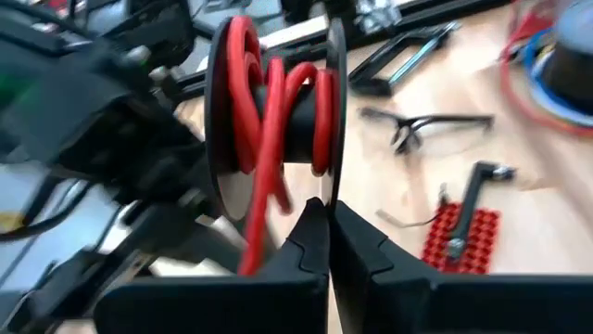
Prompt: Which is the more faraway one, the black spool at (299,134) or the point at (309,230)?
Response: The black spool at (299,134)

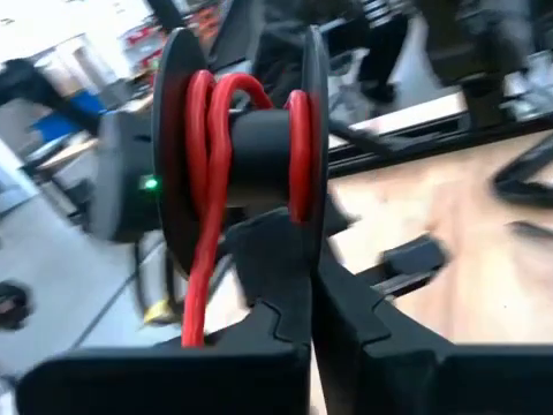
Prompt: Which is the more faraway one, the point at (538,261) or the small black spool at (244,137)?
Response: The point at (538,261)

